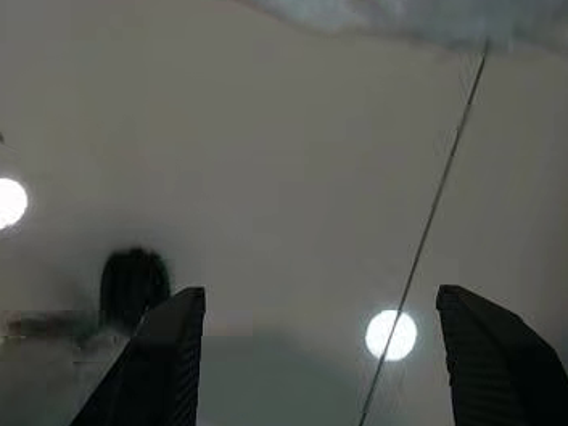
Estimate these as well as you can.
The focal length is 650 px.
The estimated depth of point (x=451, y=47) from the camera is sixty-six centimetres.
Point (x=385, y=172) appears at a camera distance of sixty-seven centimetres.
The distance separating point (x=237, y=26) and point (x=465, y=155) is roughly twenty-seven centimetres.
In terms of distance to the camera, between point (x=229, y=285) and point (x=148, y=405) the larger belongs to point (x=229, y=285).
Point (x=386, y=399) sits sixty-six centimetres from the camera.
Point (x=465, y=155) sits sixty-seven centimetres from the camera.
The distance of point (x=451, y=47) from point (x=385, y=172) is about fourteen centimetres.
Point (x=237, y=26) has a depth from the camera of sixty-five centimetres.
